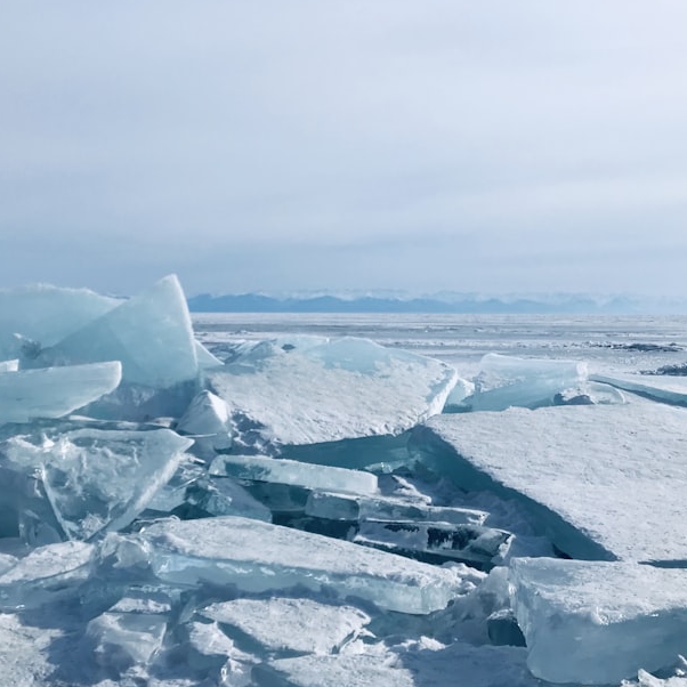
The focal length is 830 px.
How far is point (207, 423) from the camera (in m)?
3.34
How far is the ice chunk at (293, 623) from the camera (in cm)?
181.6
